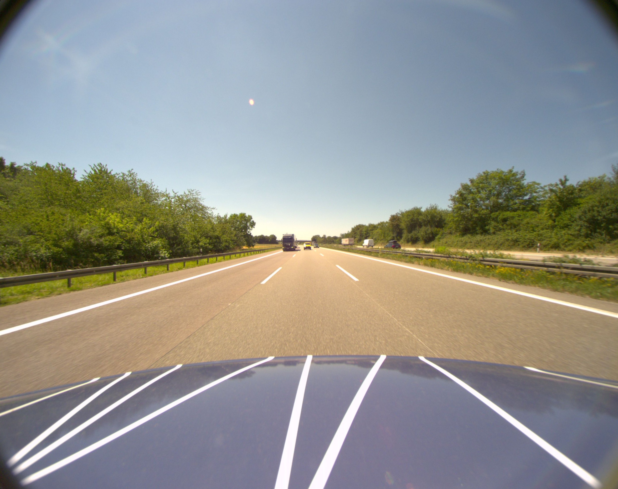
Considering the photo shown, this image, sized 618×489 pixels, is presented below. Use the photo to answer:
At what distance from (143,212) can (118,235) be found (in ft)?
16.3

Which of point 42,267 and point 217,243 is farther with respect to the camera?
point 217,243

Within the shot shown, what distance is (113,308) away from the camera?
6208 millimetres

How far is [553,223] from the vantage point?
92.6 ft

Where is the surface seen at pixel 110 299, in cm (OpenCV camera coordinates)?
(-664, 174, 721)

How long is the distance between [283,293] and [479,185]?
4963cm

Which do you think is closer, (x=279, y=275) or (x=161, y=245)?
(x=279, y=275)

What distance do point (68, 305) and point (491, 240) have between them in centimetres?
4720

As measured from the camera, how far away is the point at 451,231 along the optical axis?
50.3 metres

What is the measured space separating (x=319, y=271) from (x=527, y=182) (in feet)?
171

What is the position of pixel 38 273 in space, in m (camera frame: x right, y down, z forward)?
(-13.59, 1.32, 10.84)

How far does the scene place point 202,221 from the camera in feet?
124

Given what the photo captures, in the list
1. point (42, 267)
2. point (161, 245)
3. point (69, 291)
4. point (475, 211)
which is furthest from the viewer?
point (475, 211)

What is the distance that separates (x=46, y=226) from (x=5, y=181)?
630 inches

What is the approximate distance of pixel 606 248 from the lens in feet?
71.0

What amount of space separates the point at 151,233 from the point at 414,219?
213 feet

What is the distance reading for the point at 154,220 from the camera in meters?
23.2

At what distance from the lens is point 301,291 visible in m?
7.61

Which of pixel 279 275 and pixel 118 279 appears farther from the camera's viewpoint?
pixel 118 279

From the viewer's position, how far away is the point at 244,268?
1599 cm

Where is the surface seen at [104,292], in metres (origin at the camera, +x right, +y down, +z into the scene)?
(-7.92, 1.76, 8.35)

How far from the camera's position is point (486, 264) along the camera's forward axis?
9888mm

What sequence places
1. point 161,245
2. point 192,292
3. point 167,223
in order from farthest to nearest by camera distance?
point 167,223 > point 161,245 > point 192,292
